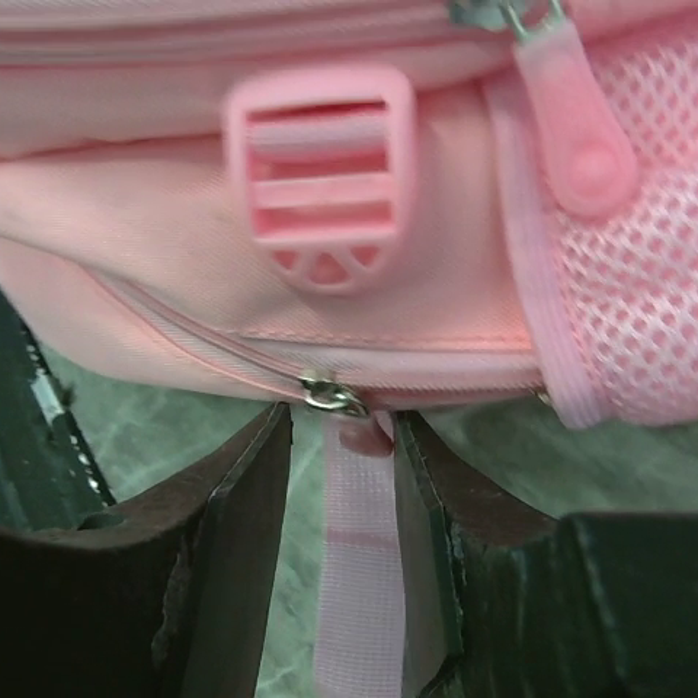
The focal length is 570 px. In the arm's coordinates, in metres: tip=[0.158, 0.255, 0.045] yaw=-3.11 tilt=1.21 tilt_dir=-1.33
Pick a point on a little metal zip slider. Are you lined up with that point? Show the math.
Little metal zip slider: pixel (332, 396)
Going straight down, the gripper lands at: (341, 417)
Gap right in the picture ≈ 0.012 m
Gap up in the picture ≈ 0.001 m
Picture right, in the arm's axes = (cos(yaw), sin(yaw)) = (cos(-3.11), sin(-3.11)) = (-1.000, -0.032)
Picture up, in the arm's axes = (-sin(yaw), cos(yaw)) = (0.032, -1.000)
Move = gap right × picture right + gap up × picture up = 0.012 × (-1.000, -0.032) + 0.001 × (0.032, -1.000) = (-0.012, -0.001) m
New position = tip + move = (0.158, 0.255) + (-0.012, -0.001) = (0.146, 0.254) m
Length of the move = √((-0.012)² + (-0.001)²) = 0.012 m
Lined up (within 0.02 m)? 0.012 < 0.02, so yes
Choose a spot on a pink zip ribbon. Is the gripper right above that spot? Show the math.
Pink zip ribbon: pixel (359, 580)
Going straight down, the gripper lands at: (341, 417)
Gap right in the picture ≈ -0.012 m (as if seen from straight overhead; perspective puts the point's pixel right of the landing spot)
Gap up in the picture ≈ -0.044 m
Picture right, in the arm's axes = (cos(yaw), sin(yaw)) = (cos(-3.11), sin(-3.11)) = (-1.000, -0.032)
Picture up, in the arm's axes = (-sin(yaw), cos(yaw)) = (0.032, -1.000)
Move = gap right × picture right + gap up × picture up = -0.012 × (-1.000, -0.032) + (-0.044) × (0.032, -1.000) = (0.011, 0.044) m
New position = tip + move = (0.158, 0.255) + (0.011, 0.044) = (0.169, 0.299) m
Length of the move = √(0.011² + 0.044²) = 0.045 m
Lined up (within 0.02 m)? 0.045 ≥ 0.02, so no
